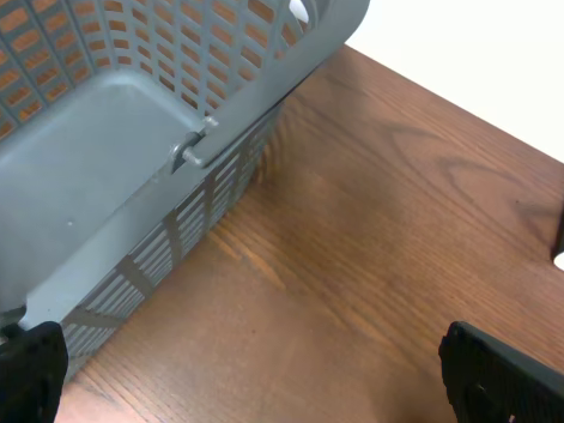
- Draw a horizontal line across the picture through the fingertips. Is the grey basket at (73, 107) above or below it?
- above
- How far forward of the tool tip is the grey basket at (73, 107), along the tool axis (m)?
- around 0.386 meters
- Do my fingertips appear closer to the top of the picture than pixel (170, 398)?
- yes
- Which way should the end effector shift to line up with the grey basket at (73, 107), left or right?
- left
